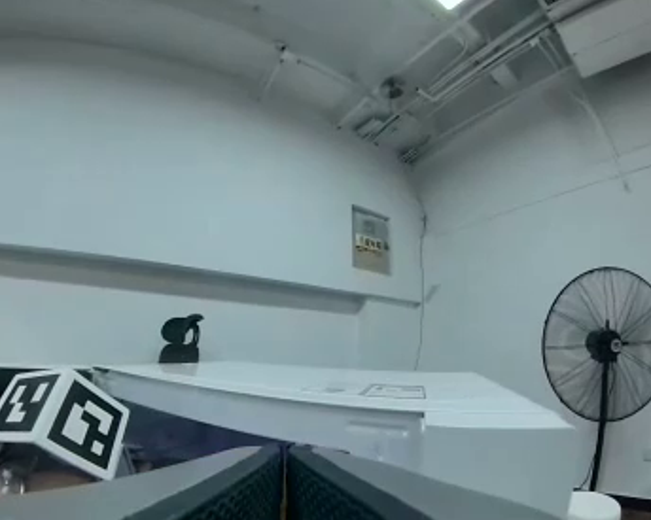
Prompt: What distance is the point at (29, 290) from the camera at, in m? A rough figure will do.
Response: Around 1.11 m.

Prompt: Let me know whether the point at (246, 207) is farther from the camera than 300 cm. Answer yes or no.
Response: No.

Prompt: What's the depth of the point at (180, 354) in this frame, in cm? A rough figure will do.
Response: Around 129 cm.

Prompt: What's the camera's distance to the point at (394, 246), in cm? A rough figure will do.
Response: Around 276 cm.

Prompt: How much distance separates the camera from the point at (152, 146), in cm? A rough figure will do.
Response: Around 160 cm.

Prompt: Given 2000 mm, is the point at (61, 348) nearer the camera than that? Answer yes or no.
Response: Yes.

